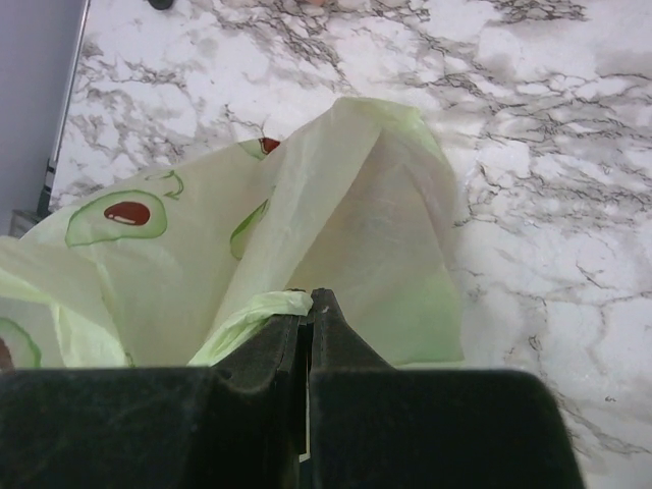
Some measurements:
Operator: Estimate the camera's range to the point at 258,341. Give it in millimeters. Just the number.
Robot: 94
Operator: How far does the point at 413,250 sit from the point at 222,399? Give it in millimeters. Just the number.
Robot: 301
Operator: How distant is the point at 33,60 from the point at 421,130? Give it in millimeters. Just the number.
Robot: 529
